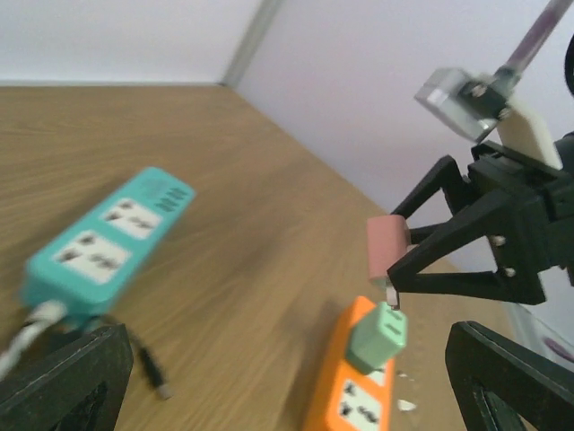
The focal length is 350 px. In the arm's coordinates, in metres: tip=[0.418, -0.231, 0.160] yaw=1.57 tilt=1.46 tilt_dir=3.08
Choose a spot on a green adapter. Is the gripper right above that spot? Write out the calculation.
Green adapter: at (377, 337)
Spot straight below the gripper: below the image
Gap right in the image ≈ 0.127 m
Gap up in the image ≈ 0.110 m
Image right, in the arm's axes = (cos(yaw), sin(yaw)) = (cos(1.57), sin(1.57)) = (0.001, 1.000)
Image up, in the arm's axes = (-sin(yaw), cos(yaw)) = (-1.000, 0.001)
Move = gap right × image right + gap up × image up = 0.127 × (0.001, 1.000) + 0.110 × (-1.000, 0.001) = (-0.110, 0.127) m
Goal = tip + move = (0.418, -0.231) + (-0.110, 0.127) = (0.308, -0.104) m
Distance to move = √((-0.110)² + 0.127²) = 0.168 m
Lined up (within 0.02 m)? 0.168 ≥ 0.02, so no
